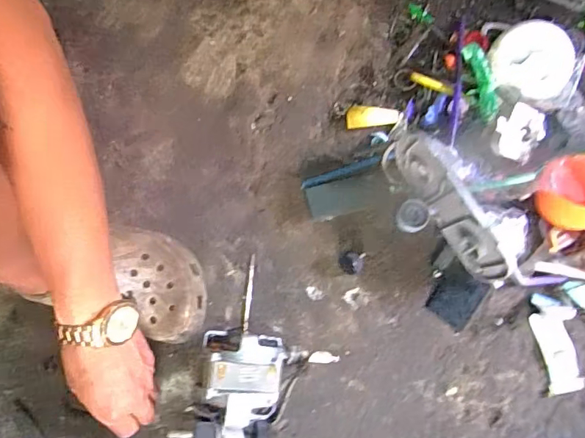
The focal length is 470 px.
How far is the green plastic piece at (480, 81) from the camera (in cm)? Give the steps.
Edge pixels: (471, 42), (492, 120)
Physical span: about 9.8 cm
Span in pixels = sqrt((492 - 471)^2 + (120 - 42)^2) = 81 px
Distance = focal length * physical span / span in pixels = 470 * 9.8 / 81 = 56.9 cm
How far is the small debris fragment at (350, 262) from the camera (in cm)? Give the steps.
Edge pixels: (338, 262), (364, 262)
Physical span: about 3.0 cm
Span in pixels = 364 - 338 = 26 px
Distance = focal length * physical span / span in pixels = 470 * 3.0 / 26 = 54.2 cm
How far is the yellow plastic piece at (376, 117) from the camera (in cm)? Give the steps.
Edge pixels: (345, 118), (400, 114)
Physical span: about 6.9 cm
Span in pixels = sqrt((400 - 345)^2 + (118 - 114)^2) = 55 px
Distance = focal length * physical span / span in pixels = 470 * 6.9 / 55 = 59.0 cm
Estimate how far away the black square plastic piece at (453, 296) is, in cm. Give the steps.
Edge pixels: (471, 276), (439, 319)
Physical span: about 6.3 cm
Span in pixels = sqrt((471 - 439)^2 + (319 - 276)^2) = 54 px
Distance = focal length * physical span / span in pixels = 470 * 6.3 / 54 = 54.8 cm
